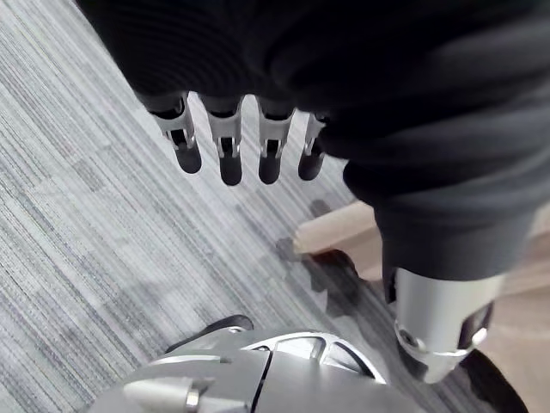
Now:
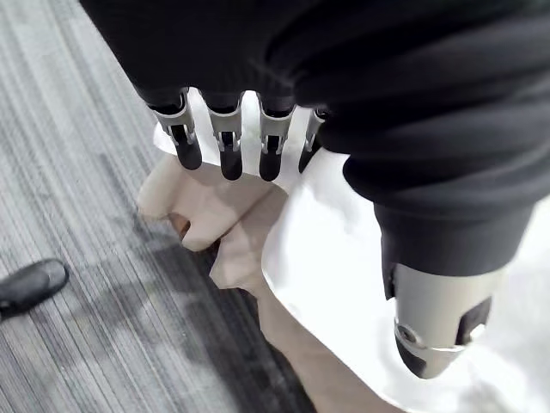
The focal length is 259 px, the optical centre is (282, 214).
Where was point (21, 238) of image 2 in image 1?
[204, 292]
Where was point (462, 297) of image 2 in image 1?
on the gripper
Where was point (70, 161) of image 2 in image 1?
[218, 217]
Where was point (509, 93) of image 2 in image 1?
on the gripper
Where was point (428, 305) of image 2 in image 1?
on the gripper
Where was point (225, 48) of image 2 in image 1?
on the gripper
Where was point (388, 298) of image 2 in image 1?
on the gripper
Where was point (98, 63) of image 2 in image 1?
hidden
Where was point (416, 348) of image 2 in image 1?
on the gripper
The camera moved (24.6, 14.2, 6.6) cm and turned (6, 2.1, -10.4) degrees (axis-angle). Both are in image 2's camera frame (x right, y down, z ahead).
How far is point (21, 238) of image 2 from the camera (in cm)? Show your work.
Same point in image 1: (204, 292)
Lens distortion: small
Corrected for the turn = (204, 292) rotated by (-6, -2.1, 10.4) degrees = (175, 306)
Parallax in x = 175 − 21 = 154 px
Pixels from centre = 175 − 282 = -107 px
Depth = (focal length × move right − pixels from centre × move ahead) / parallax = (259 × 24.6 − (-107) × 6.6) / 154 = (6371.4 − (-706.2)) / 154 = 7077.6 / 154 = 46.0 cm
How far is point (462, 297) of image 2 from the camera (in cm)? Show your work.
Same point in image 1: it moves with the camera, so can't triangulate
Depth by eye ≈ 6.3 cm
